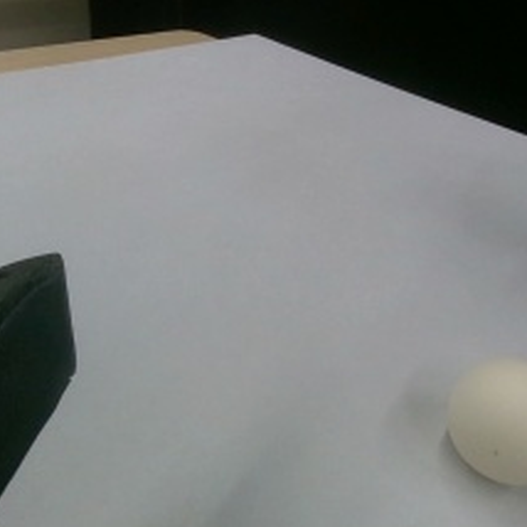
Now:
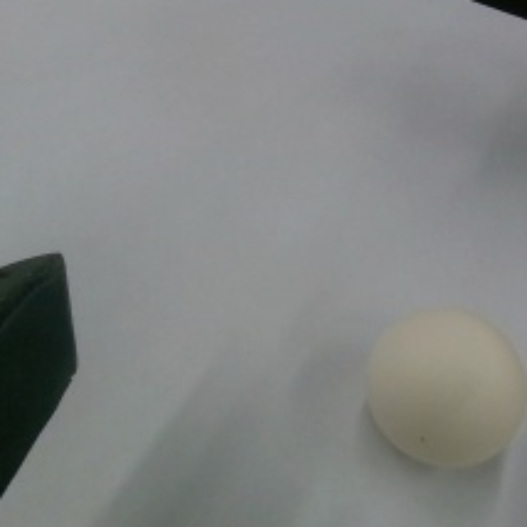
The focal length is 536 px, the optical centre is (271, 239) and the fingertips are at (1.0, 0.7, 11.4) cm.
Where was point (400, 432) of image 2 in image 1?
[476, 449]
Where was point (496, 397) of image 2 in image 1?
out of view
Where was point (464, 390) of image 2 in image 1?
[525, 416]
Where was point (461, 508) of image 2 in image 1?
out of view
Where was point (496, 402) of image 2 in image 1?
out of view
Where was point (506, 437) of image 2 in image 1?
out of view
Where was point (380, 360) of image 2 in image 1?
[457, 395]
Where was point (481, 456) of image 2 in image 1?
out of view
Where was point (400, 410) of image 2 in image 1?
[476, 431]
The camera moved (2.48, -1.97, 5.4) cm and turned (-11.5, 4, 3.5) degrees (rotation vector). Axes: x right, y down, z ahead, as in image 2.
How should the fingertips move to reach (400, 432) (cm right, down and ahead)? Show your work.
Match in image 1: (476, 449)
Lens distortion: small
Corrected for the turn = (476, 449) rotated by (11.5, -4, -3.5) degrees = (433, 319)
Disparity in y = 319 − 432 = -113 px
Pixels from centre = 319 − 239 = 80 px
Depth = (focal length × move down − pixels from centre × move ahead) / disparity = (536 × (-1.97) − 80 × 5.4) / (-113) = (-1055.92 − 432) / (-113) = -1487.92 / (-113) = 13.2 cm
Right of the camera = (x − centre x) × depth / focal length = (400 − 271) × 13.2 / 536 = 3.2 cm
Down from the camera = (y − centre y) × depth / focal length = (432 − 239) × 13.2 / 536 = 4.8 cm
From the fingertips = (right, down, depth) − fingertips = (3.2, 4.8, 13.2) − (1.0, 0.7, 11.4) = (2.2, 4.1, 1.8) cm
Between the fingers? no
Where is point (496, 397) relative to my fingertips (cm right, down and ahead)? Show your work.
Match in image 1: out of view, so can't triangulate
Depth ≈ 12.7 cm
Right of the camera = (x − centre x) × depth / focal length = (496 − 271) × 12.7 / 536 = 5.3 cm
Down from the camera = (y − centre y) × depth / focal length = (397 − 239) × 12.7 / 536 = 3.7 cm
From the fingertips = (right, down, depth) − fingertips = (5.3, 3.7, 12.7) − (1.0, 0.7, 11.4) = (4.3, 3.0, 1.3) cm
Between the fingers? no
